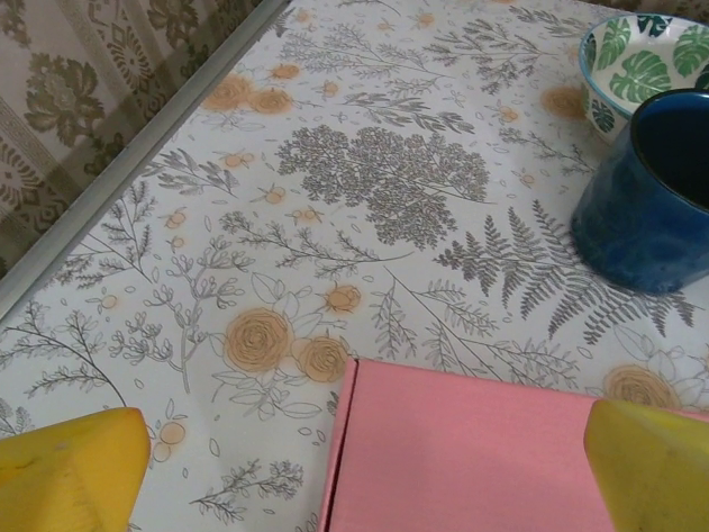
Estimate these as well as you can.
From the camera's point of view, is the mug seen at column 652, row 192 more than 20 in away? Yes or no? no
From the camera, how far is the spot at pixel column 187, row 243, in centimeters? Estimated at 29.2 cm.
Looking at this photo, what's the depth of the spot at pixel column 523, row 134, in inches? It's 13.3 in away.
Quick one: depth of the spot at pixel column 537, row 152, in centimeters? It's about 32.8 cm away.
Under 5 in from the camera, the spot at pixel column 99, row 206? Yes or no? no
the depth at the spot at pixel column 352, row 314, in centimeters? Somewhere near 26.5 cm.
